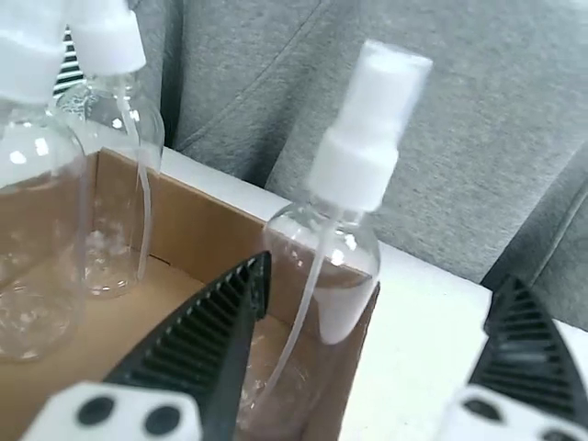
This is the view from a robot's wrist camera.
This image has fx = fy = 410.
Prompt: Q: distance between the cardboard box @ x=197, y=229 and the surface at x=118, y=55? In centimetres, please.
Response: 8.9 centimetres

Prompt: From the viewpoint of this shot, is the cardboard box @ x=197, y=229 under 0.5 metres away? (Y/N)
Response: Y

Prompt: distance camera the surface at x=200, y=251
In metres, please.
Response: 0.212 metres

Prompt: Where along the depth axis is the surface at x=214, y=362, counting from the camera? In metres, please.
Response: 0.091 metres

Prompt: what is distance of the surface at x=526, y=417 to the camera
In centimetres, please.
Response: 7.1 centimetres

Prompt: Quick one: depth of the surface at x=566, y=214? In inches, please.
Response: 11.6 inches

